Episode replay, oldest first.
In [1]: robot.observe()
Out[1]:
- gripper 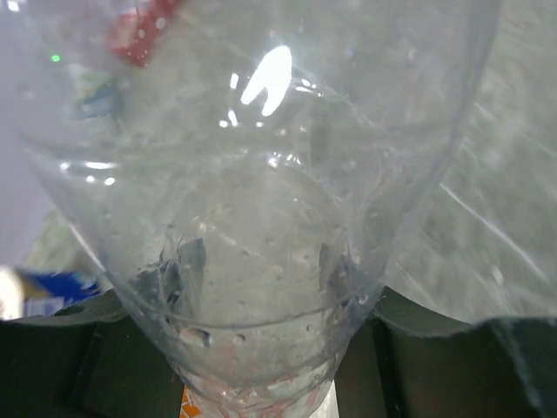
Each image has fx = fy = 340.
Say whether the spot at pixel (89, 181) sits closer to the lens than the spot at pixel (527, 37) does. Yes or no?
No.
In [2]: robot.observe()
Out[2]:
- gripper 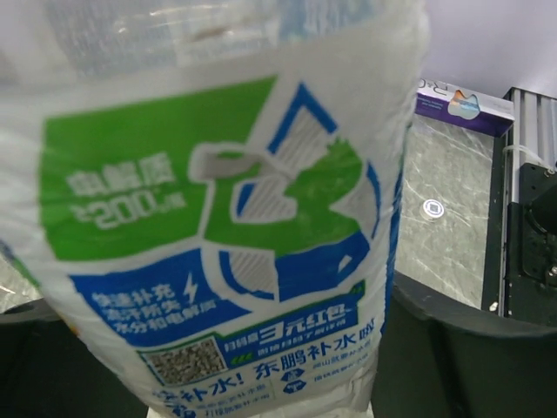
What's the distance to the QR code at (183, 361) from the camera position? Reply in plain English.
The camera is 68 mm from the QR code at (183, 361).
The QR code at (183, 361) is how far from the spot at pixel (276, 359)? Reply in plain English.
They're about 20 mm apart.
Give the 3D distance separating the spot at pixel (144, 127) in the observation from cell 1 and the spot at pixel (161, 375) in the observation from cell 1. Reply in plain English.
Close to 479 mm.
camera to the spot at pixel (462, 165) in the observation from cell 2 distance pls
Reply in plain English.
The camera is 528 mm from the spot at pixel (462, 165) in the observation from cell 2.
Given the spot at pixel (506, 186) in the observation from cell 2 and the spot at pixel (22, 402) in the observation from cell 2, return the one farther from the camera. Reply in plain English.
The spot at pixel (506, 186) in the observation from cell 2 is further away.
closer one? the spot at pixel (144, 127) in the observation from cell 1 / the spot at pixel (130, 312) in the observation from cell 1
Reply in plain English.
The spot at pixel (130, 312) in the observation from cell 1, I think.
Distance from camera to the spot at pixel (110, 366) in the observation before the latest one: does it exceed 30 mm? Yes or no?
Yes.
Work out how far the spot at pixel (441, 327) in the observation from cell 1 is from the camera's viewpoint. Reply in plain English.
Somewhere near 64 mm.
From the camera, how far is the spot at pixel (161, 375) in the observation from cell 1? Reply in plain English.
The depth is 93 mm.
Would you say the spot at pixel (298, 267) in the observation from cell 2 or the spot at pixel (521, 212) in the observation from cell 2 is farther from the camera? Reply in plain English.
The spot at pixel (521, 212) in the observation from cell 2 is the farther one.
